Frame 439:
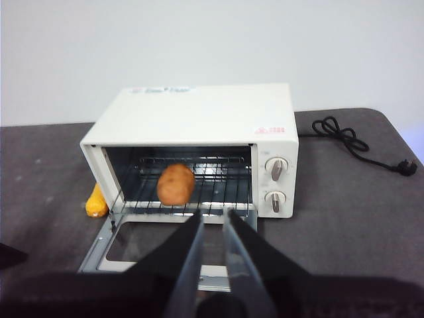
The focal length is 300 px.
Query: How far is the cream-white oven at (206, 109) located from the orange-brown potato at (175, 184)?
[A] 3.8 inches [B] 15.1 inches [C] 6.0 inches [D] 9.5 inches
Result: C
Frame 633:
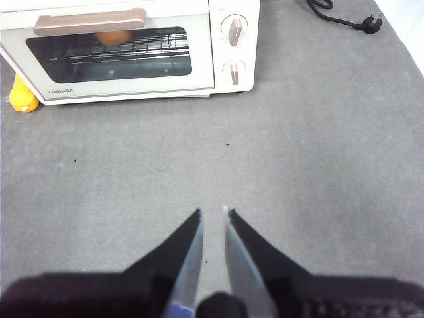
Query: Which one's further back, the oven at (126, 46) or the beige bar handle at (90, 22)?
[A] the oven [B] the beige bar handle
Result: A
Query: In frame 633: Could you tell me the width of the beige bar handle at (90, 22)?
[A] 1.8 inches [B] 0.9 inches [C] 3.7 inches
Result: B
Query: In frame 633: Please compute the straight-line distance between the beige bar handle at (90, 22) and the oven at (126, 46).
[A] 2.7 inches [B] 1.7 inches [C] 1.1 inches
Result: A
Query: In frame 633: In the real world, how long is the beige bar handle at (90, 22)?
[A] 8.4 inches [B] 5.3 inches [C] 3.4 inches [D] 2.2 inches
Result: B
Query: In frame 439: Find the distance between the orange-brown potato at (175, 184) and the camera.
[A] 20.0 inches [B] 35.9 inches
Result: A
